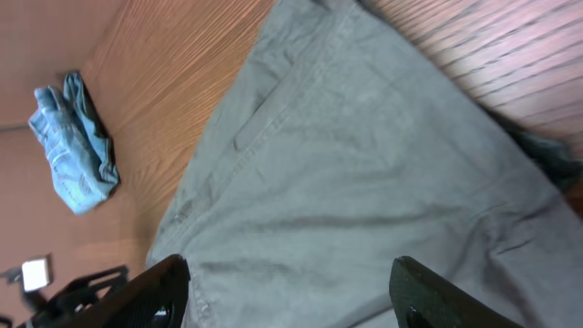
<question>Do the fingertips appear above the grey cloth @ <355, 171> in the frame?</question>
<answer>No.</answer>
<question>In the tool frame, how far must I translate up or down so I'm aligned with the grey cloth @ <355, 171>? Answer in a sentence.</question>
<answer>Go 0.046 m down.</answer>
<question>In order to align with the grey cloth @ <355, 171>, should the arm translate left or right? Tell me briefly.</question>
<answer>Right, no doubt.</answer>
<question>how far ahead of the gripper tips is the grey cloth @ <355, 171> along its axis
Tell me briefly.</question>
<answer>The grey cloth @ <355, 171>: 0.165 m.</answer>
